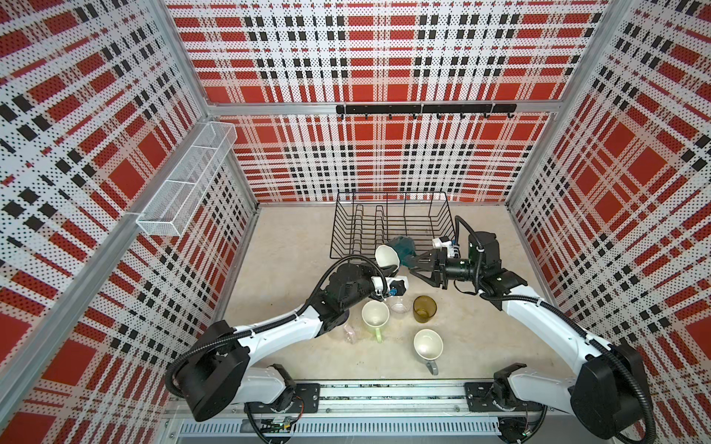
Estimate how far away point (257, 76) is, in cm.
84.8
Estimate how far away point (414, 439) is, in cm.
69.5
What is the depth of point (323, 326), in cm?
59.5
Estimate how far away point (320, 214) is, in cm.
121.7
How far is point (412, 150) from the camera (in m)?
1.084
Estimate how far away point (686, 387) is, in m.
0.581
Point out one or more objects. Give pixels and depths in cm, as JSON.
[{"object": "amber glass cup", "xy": [424, 308], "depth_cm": 90.1}, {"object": "white grey-handled mug", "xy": [428, 344], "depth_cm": 85.1}, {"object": "aluminium base rail", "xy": [349, 410], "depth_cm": 74.6}]
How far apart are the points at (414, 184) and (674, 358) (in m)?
0.933
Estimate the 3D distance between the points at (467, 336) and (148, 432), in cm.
90.1
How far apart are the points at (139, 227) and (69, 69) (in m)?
0.320
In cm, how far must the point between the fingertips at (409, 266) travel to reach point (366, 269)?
12.2
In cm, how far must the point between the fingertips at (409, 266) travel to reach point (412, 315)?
22.8
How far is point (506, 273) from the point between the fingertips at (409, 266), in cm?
24.2
